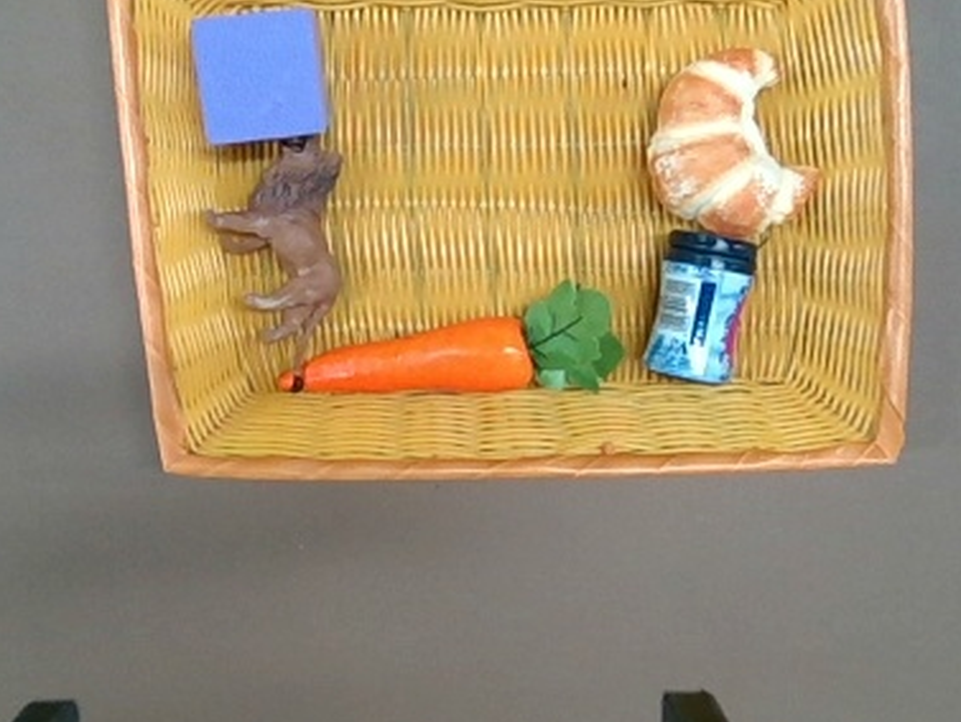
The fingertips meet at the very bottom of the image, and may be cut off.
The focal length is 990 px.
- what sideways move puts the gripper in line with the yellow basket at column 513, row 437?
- I'd say 5.3 cm right.
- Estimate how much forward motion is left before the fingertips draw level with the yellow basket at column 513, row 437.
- 36.5 cm from the fingertips.
